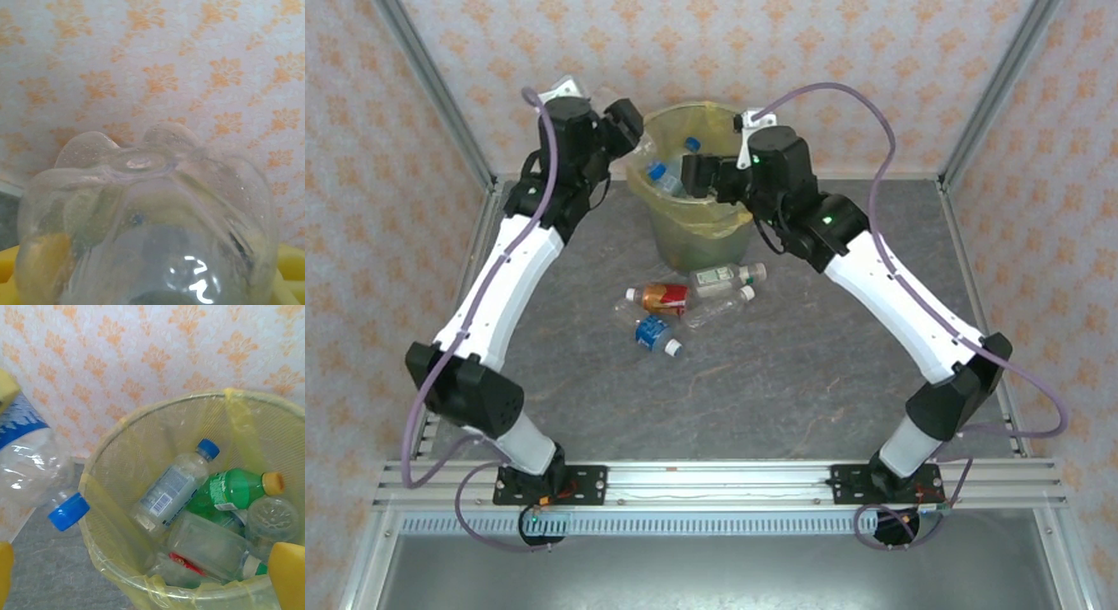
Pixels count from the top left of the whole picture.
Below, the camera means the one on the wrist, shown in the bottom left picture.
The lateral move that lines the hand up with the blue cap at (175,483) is 47 mm right.
